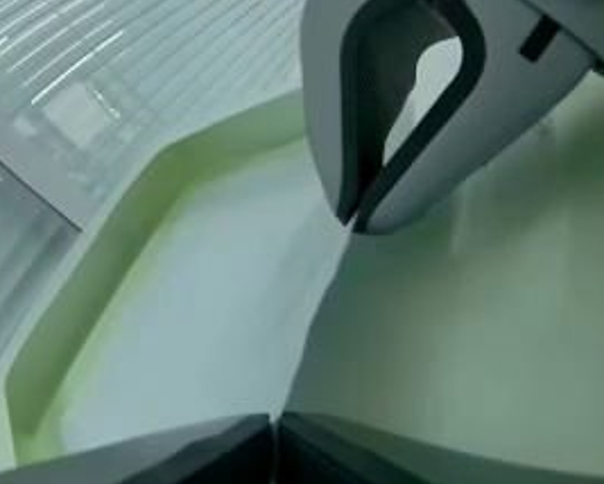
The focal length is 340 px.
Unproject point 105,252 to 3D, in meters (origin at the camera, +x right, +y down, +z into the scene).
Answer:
(-0.132, 0.007, 0.207)

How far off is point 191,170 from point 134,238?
2.59 inches

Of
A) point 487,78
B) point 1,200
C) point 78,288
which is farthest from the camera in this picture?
point 1,200

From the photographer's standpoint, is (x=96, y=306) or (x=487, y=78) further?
(x=96, y=306)

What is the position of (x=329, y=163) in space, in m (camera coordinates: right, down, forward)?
(0.012, -0.033, 0.144)

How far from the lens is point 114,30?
0.995 ft

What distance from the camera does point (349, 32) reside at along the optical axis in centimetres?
12.3

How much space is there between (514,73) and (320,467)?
12.4 centimetres

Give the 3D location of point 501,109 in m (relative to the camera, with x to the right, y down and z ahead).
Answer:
(0.061, -0.040, 0.094)

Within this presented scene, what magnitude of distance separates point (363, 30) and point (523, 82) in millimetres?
67

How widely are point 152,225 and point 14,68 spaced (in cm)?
21.0

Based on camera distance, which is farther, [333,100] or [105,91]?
[105,91]

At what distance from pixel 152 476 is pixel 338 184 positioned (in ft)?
0.401

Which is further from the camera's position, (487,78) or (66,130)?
(66,130)

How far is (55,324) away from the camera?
0.591ft

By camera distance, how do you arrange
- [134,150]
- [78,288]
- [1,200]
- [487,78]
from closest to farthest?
[487,78] → [78,288] → [1,200] → [134,150]

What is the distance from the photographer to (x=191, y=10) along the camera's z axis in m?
0.378

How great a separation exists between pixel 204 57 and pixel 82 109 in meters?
0.179

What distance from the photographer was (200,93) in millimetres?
390

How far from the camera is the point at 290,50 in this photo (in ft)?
1.718

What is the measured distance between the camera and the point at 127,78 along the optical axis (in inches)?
12.55

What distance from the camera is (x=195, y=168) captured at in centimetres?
24.4

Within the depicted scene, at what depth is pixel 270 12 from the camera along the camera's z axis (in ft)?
1.604
